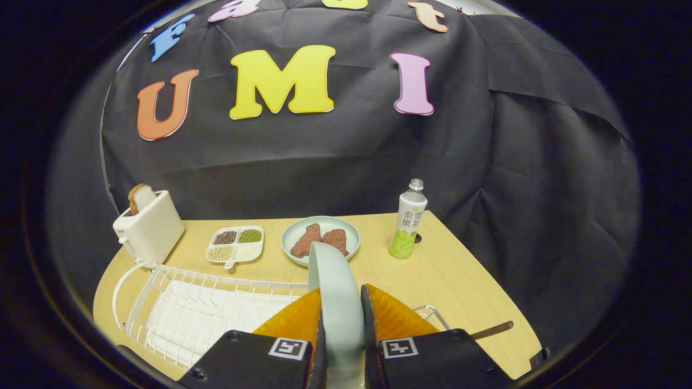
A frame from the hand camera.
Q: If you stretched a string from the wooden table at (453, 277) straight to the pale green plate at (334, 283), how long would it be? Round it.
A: Approximately 40 centimeters
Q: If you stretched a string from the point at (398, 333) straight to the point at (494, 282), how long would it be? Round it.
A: Approximately 45 centimeters
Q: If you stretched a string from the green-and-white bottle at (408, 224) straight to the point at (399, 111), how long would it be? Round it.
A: Approximately 48 centimeters
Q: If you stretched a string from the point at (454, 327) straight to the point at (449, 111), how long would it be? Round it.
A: Approximately 82 centimeters
